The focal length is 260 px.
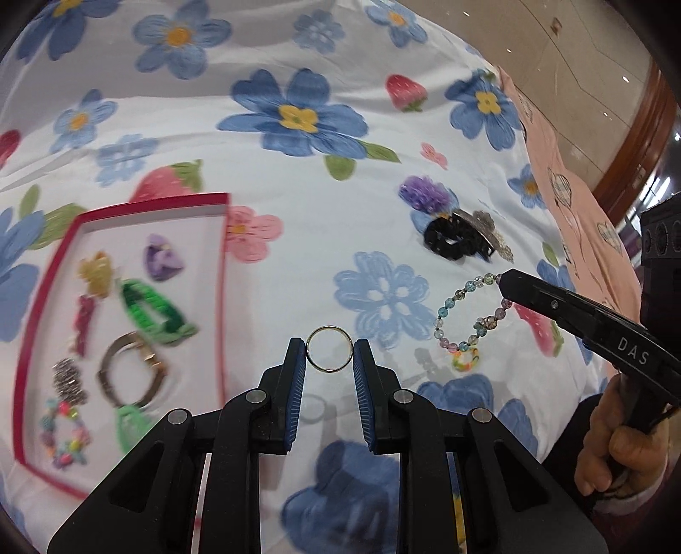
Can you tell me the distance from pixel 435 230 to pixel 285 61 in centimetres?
42.7

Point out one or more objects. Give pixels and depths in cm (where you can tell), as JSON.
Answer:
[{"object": "black scrunchie", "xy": [453, 240], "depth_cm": 32.7}, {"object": "red tray", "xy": [219, 273], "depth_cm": 22.5}, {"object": "green hair tie", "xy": [153, 311]}, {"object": "purple puff", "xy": [426, 197], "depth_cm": 36.2}, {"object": "beaded bracelet", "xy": [470, 315]}, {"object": "small yellow-and-multicolour band", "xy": [465, 359]}]

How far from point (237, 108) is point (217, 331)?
0.404 m

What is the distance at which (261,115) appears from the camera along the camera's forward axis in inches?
15.61

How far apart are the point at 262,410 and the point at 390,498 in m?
0.130

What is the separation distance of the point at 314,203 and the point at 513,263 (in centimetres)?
34.1

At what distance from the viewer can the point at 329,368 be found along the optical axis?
19.6 cm

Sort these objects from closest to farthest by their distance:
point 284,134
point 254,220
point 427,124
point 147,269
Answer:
point 147,269 → point 254,220 → point 284,134 → point 427,124

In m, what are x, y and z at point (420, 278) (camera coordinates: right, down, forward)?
(0.103, -0.003, 0.283)

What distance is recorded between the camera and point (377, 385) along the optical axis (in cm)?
8.6

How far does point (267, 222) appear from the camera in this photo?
0.276 meters

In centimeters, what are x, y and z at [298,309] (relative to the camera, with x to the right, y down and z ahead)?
(-2.6, 2.4, 22.5)

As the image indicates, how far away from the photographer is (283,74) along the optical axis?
391 millimetres

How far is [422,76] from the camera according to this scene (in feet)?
1.549

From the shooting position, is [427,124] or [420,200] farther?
[427,124]

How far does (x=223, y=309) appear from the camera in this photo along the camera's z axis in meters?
0.206

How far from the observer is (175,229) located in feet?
0.804

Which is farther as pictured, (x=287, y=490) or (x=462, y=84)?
(x=462, y=84)
